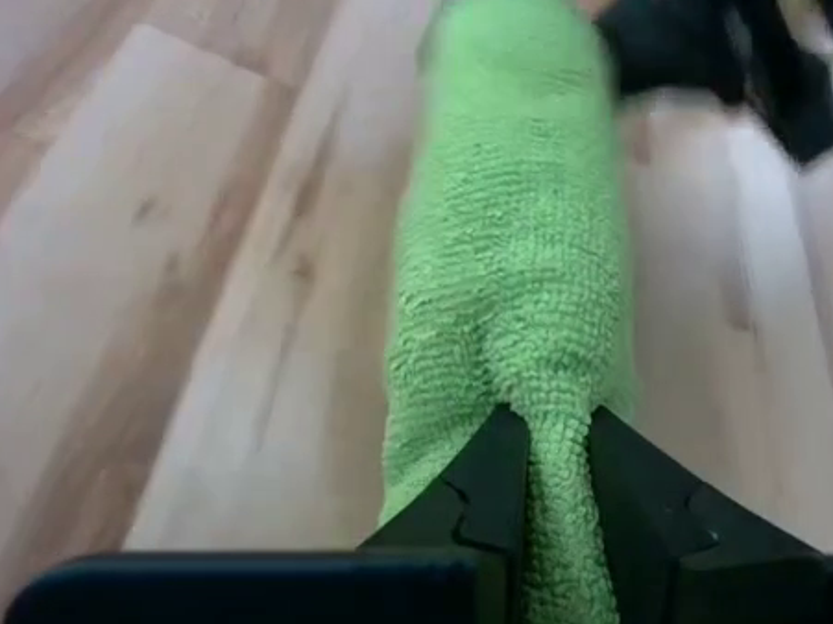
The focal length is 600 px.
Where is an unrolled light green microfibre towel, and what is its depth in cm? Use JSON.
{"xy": [512, 264], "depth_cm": 10.9}
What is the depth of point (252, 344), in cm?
13.4
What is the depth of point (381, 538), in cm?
6.1
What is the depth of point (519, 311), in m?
0.105
